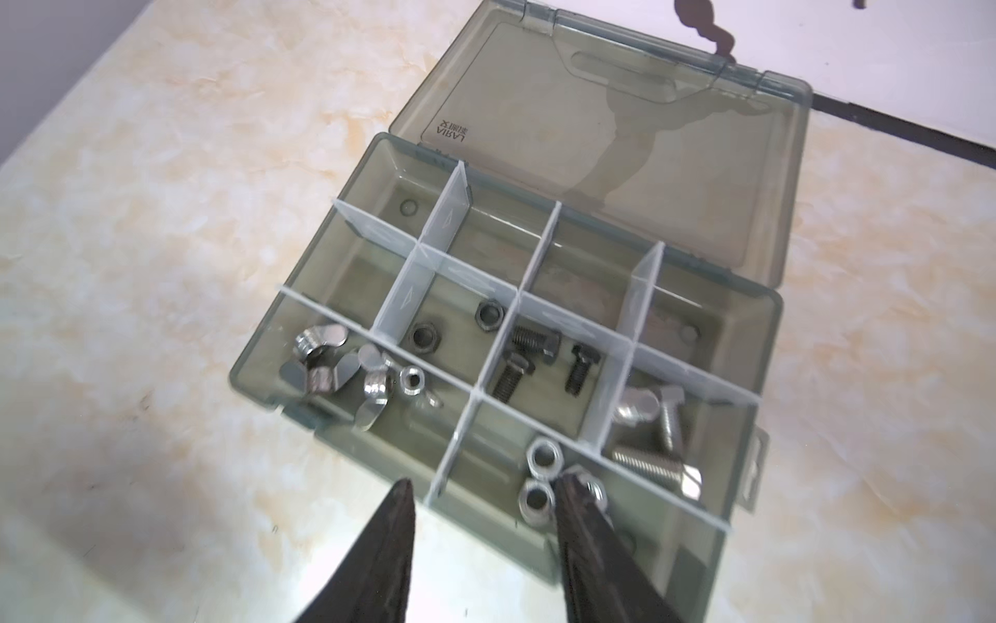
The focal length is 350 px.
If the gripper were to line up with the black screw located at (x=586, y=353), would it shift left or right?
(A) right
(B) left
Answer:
A
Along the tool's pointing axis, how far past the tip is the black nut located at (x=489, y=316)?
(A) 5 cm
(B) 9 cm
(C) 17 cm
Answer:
C
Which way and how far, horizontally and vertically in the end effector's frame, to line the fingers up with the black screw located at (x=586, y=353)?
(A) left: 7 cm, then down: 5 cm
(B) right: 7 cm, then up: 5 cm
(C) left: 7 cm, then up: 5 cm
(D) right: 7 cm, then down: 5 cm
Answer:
D
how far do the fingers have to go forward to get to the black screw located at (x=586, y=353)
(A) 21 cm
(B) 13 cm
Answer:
B
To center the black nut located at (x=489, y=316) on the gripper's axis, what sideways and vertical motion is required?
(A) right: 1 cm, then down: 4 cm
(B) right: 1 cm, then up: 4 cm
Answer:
A
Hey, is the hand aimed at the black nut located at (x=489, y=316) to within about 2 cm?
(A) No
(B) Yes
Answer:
A
